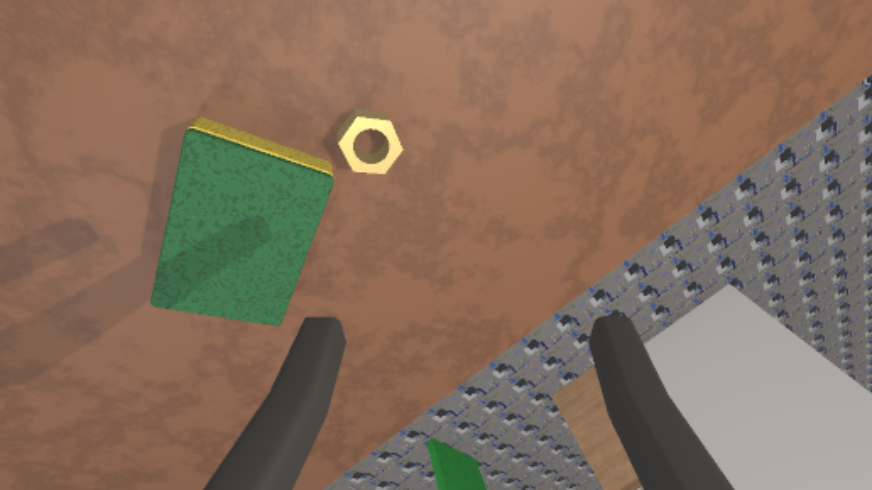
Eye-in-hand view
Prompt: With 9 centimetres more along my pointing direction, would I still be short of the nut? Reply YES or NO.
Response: YES

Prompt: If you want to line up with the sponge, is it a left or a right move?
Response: Left

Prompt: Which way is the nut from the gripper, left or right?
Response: Left

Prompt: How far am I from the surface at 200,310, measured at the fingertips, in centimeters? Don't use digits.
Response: Twenty-two centimetres

